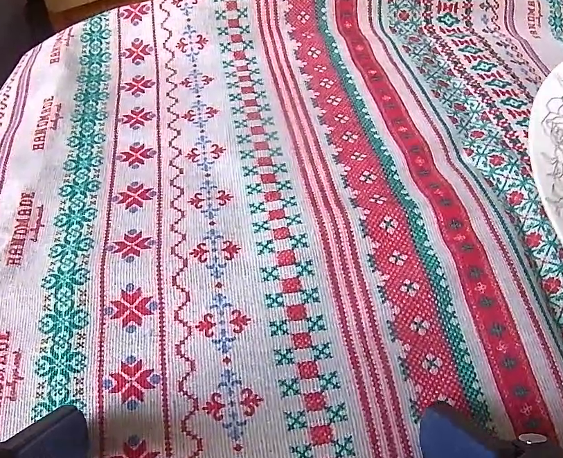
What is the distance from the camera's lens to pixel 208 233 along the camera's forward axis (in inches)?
7.77

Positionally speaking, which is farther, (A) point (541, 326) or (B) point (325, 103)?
(B) point (325, 103)

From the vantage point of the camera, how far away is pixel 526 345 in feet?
0.544

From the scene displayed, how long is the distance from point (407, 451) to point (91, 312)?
0.385 ft

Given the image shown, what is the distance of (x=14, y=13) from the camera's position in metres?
0.358

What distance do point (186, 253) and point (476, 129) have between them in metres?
0.155

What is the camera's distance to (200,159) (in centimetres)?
23.0

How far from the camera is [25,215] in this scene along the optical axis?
20.4 cm

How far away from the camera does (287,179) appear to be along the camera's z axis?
0.718 ft

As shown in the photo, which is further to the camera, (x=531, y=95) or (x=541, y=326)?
(x=531, y=95)

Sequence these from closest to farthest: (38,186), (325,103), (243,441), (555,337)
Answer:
(243,441) < (555,337) < (38,186) < (325,103)

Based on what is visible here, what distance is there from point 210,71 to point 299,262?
0.141 metres

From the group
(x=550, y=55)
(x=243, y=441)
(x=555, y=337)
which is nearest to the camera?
(x=243, y=441)

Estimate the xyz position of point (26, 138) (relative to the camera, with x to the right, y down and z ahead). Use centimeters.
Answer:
(-12.8, -4.9, 23.7)

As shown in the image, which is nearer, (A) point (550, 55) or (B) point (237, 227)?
(B) point (237, 227)

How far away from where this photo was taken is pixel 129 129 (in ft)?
0.804

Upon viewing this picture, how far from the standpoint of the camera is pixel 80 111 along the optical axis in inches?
9.85

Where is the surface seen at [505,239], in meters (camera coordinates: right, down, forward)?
(0.090, 0.003, 0.194)

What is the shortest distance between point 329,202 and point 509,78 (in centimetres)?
15.2

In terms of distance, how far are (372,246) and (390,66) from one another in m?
0.130

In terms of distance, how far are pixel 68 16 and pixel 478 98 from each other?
33.2cm

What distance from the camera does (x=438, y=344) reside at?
6.61 inches

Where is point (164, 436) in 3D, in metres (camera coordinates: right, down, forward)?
(-0.035, 0.063, 0.145)
